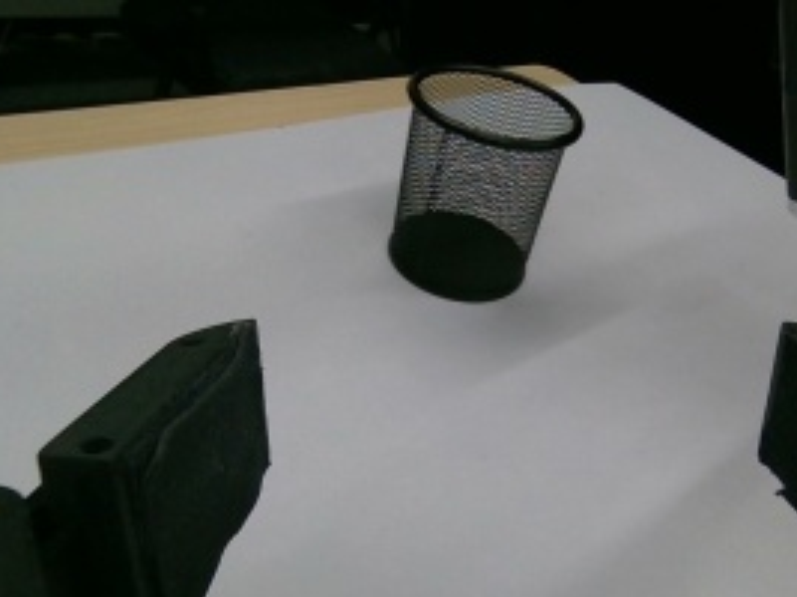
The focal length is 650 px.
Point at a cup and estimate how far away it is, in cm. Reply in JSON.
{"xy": [464, 213], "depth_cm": 32.6}
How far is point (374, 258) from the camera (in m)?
0.374
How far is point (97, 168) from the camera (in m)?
0.379
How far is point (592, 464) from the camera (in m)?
0.297
